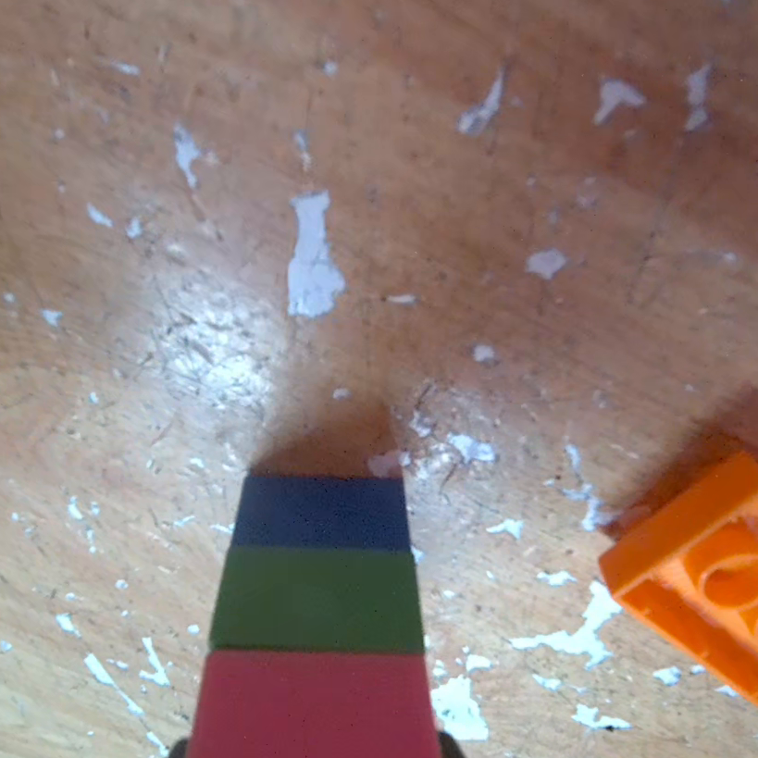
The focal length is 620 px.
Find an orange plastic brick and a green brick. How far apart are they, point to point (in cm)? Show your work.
Orange plastic brick: pixel (730, 569), depth ≈ 11.2 cm
Green brick: pixel (304, 600), depth ≈ 9.4 cm
Offset in the image plane ≈ 7.7 cm
Depth offset = 11.2 − 9.4 = 1.8 cm
Straight-line distance = √(offset in the image plane² + depth offset²) = √(7.7² + 1.8²) = 7.9 cm
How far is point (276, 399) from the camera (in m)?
0.12
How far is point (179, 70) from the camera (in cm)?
9.1
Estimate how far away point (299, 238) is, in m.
0.10
